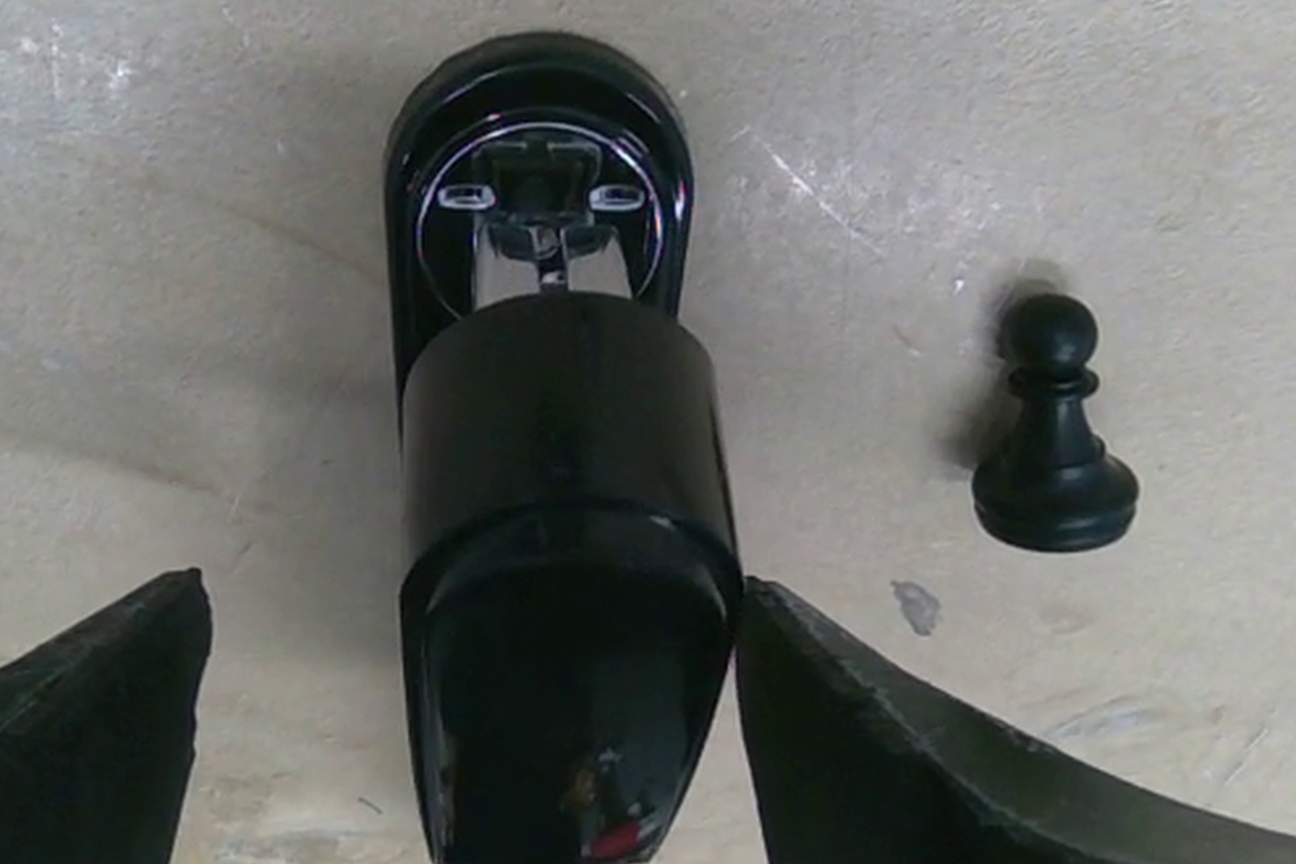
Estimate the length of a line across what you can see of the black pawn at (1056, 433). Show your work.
Physical span ≈ 3.4 cm
Edge pixels: (1056, 294), (1056, 551)
Apparent span = 551 - 294 = 257 px
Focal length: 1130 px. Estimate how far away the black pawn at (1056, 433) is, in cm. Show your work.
Distance from the camera = focal length · physical span / apparent span = 1130 · 3.4 / 257 = 14.9 cm
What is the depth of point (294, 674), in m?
0.19
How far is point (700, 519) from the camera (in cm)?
8.3
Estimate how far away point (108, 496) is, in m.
0.16
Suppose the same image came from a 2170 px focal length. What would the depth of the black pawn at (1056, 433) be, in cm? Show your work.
Distance from the camera = focal length · physical span / apparent span = 2170 · 3.4 / 257 = 28.7 cm
